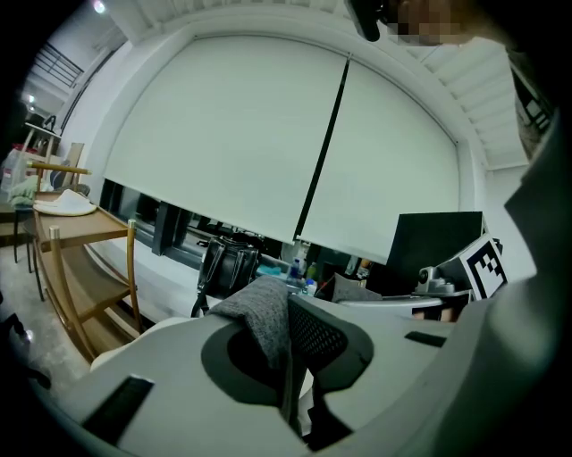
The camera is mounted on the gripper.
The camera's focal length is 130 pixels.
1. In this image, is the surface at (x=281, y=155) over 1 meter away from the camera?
Nope.
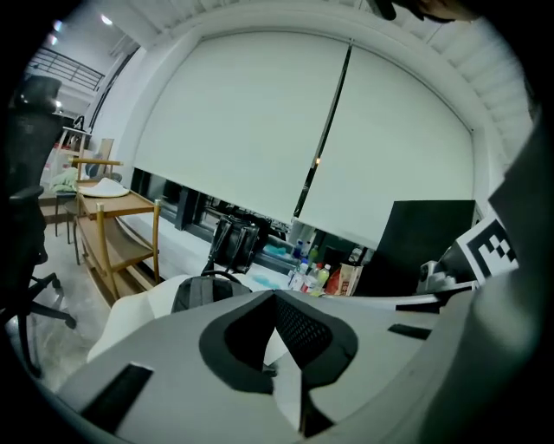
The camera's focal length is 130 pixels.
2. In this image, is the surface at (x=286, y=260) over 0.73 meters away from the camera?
Yep.
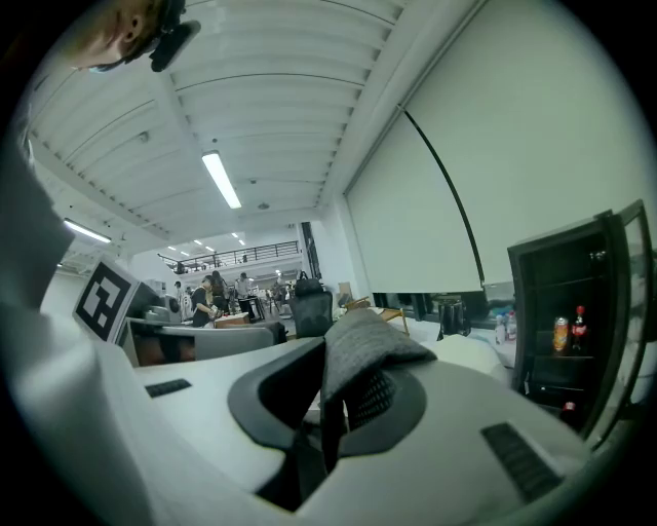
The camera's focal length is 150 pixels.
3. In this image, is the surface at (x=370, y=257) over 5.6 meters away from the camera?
Nope.
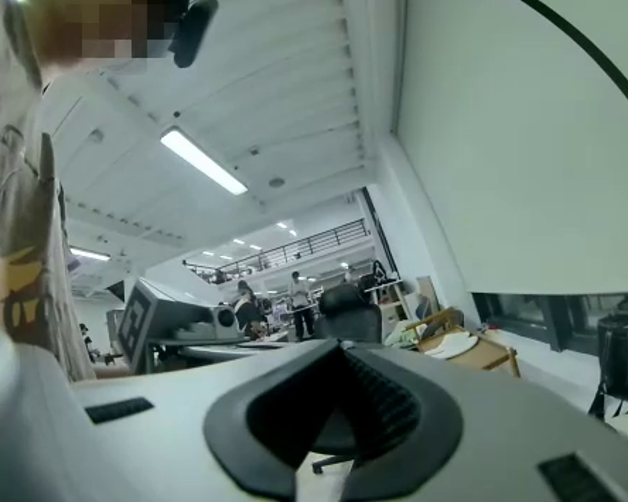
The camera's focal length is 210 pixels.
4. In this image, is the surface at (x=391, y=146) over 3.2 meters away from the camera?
Nope.
